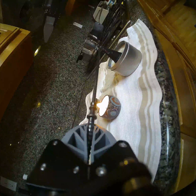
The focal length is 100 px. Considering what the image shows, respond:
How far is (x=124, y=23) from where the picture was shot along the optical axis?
41.5cm

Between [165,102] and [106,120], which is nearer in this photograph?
[165,102]

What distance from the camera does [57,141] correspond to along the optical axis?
76mm

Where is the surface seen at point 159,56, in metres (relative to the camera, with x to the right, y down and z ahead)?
(0.132, -0.087, 0.195)

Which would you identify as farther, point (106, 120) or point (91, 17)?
point (91, 17)

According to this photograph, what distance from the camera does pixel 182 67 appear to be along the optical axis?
329mm

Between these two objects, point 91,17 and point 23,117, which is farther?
point 91,17

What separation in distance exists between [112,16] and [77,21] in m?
0.634

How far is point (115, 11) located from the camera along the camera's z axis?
0.695 m

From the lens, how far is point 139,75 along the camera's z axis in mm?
206

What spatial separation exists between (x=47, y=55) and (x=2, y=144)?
739 mm

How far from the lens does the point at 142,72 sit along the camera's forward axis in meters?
0.200

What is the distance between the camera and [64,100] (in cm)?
70.1

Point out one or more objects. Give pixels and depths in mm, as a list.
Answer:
- silver tin candle (127, 60): 220 mm
- candle snuffer (112, 54): 228 mm
- small patterned candle (111, 108): 220 mm

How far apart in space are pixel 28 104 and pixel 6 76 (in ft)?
0.774

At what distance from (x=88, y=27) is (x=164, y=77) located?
134.9cm

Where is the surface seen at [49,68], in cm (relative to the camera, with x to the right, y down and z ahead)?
(-39.0, -24.0, 72.6)

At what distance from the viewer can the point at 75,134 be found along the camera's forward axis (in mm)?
93
